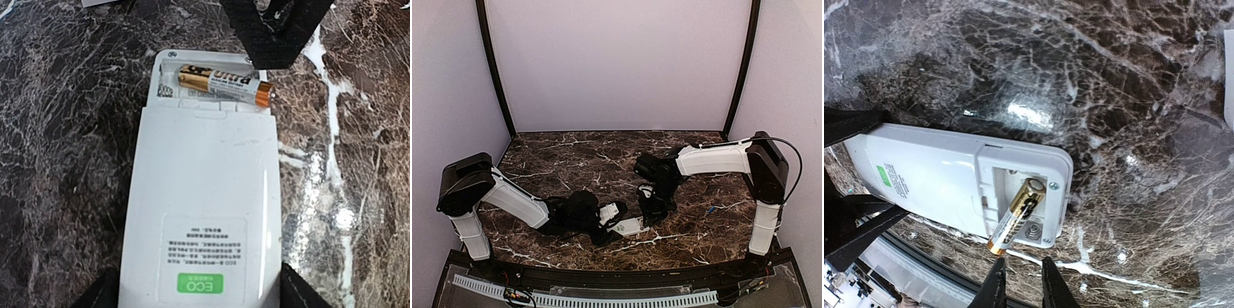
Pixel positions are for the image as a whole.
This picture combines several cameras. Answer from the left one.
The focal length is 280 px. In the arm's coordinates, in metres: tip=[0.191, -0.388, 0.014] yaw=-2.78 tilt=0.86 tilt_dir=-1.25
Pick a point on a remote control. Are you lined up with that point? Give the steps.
Remote control: pixel (207, 205)
Going straight down, the gripper lands at: (198, 280)
Offset right in the image ≈ 0.003 m
Offset up in the image ≈ 0.027 m
Image right, in the arm's axes = (cos(yaw), sin(yaw)) = (cos(-2.78), sin(-2.78)) = (-0.935, -0.354)
Image up, in the arm's axes = (-sin(yaw), cos(yaw)) = (0.354, -0.935)
Move = offset right × image right + offset up × image up = 0.003 × (-0.935, -0.354) + 0.027 × (0.354, -0.935) = (0.007, -0.026) m
New position = tip + move = (0.191, -0.388) + (0.007, -0.026) = (0.198, -0.414) m
Length of the move = √(0.007² + (-0.026)²) = 0.027 m
Lined up (within 0.02 m)? 0.027 ≥ 0.02, so no
